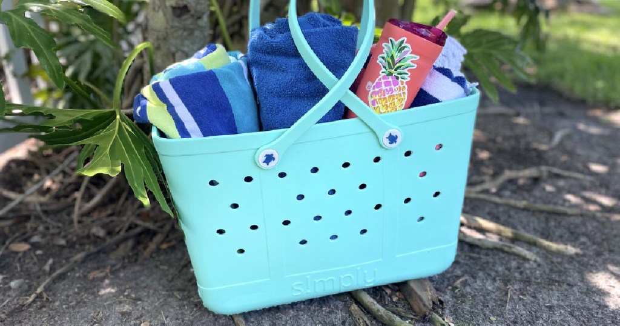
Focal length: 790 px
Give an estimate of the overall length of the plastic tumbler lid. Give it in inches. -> 3.5 inches
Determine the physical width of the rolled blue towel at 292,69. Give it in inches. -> 6.7 inches
